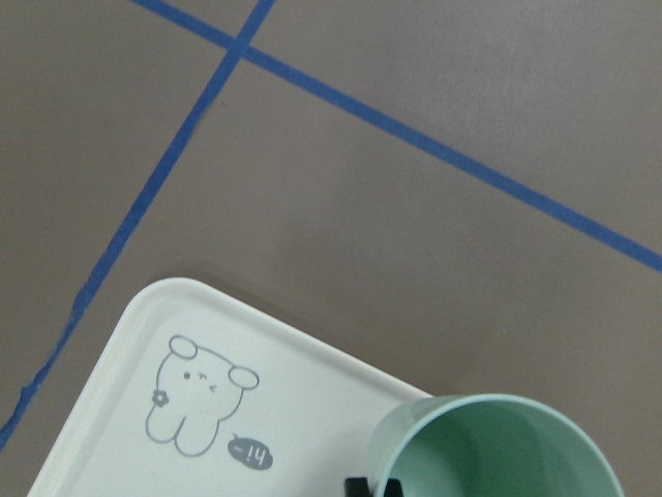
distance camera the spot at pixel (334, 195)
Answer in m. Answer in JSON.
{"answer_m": 0.302}

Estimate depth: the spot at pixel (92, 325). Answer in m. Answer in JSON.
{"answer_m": 0.294}

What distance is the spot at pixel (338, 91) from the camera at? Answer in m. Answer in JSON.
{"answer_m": 0.308}

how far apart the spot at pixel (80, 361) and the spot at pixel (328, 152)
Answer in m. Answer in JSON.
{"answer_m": 0.201}

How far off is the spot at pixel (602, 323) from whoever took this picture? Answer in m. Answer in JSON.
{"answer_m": 0.295}

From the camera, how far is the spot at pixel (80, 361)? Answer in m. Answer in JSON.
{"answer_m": 0.292}

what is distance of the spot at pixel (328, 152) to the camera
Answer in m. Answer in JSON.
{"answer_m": 0.304}

